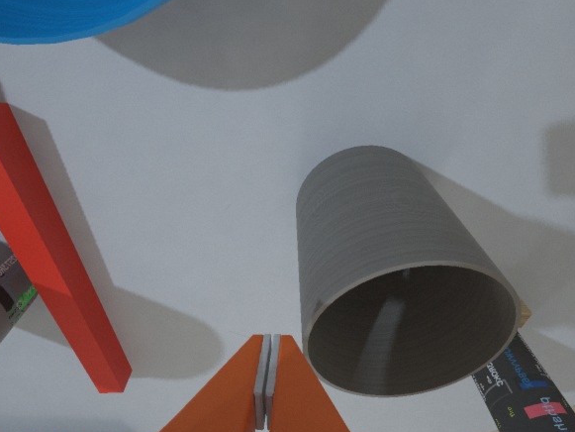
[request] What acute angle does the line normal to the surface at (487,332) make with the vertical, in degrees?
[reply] 90°.
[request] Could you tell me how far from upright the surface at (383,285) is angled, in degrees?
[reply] 0°.
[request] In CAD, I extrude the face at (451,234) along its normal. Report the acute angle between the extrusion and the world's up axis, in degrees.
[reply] 90°.
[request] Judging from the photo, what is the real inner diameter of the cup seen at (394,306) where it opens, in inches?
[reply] 3.3 inches.
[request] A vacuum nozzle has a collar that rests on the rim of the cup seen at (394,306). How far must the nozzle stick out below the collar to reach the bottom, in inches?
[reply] 4.0 inches.
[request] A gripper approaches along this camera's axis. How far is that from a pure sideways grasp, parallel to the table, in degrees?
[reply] 56°.
